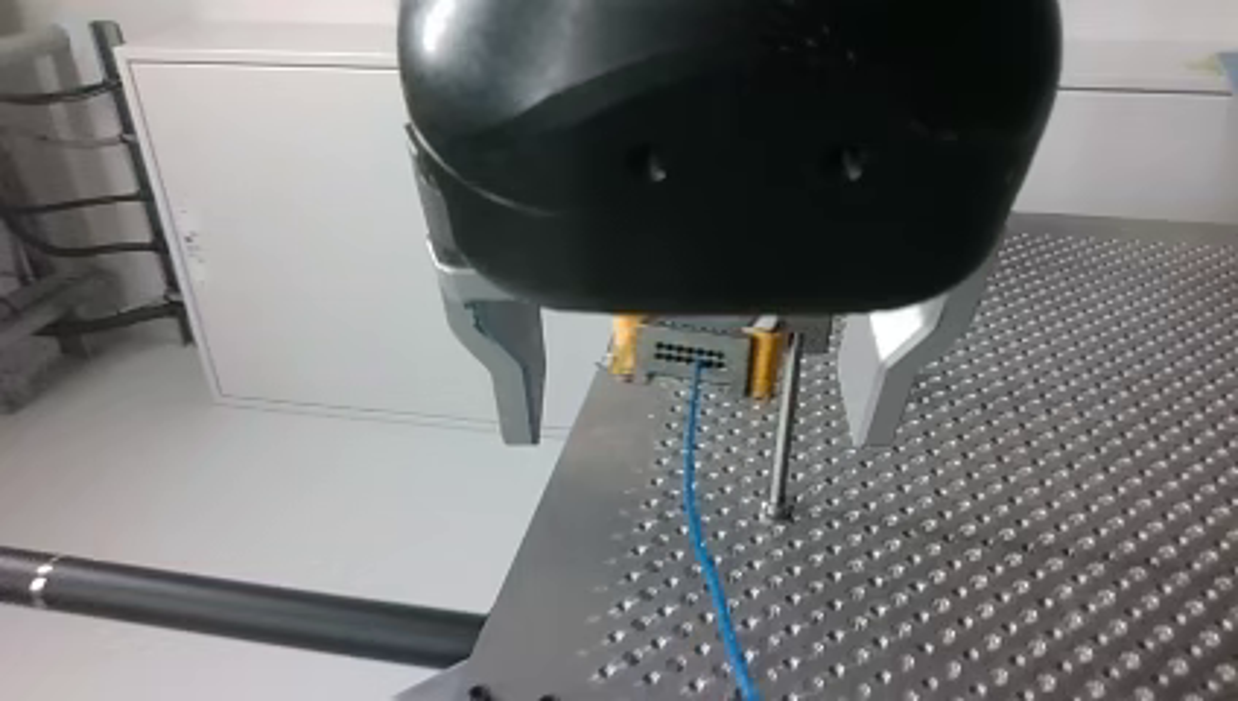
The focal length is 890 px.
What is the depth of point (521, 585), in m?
0.445
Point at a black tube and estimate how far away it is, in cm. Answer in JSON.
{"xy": [220, 614], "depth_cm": 47.3}
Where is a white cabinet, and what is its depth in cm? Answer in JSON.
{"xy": [319, 249], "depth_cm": 164.5}
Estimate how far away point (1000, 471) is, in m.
0.526
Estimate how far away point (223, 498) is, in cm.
162.5
